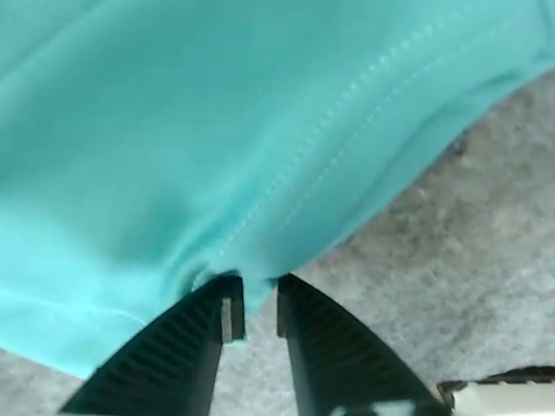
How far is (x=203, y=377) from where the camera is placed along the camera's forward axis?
3.77 inches

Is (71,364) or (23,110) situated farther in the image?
(71,364)

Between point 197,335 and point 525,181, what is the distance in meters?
0.100

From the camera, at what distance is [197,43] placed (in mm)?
91

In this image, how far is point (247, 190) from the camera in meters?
0.111

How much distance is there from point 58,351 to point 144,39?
3.63 inches

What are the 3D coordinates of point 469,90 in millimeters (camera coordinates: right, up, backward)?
(46, 28, -107)

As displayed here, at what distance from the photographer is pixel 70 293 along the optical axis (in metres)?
0.118

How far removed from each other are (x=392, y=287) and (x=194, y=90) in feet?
0.290

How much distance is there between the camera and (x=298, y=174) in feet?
0.359

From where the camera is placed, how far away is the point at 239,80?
0.319 feet

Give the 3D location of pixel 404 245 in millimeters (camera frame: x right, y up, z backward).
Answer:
(38, -11, -133)

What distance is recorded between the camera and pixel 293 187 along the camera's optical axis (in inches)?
4.39

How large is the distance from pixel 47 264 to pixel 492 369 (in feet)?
0.571

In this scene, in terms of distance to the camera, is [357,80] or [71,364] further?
[71,364]

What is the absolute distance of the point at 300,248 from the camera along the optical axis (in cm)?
12.4

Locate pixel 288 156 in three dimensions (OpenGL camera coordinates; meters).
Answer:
(0.003, 0.013, -0.106)

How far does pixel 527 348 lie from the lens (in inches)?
7.12

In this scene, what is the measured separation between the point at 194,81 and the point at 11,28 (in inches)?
1.40

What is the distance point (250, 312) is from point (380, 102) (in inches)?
2.76
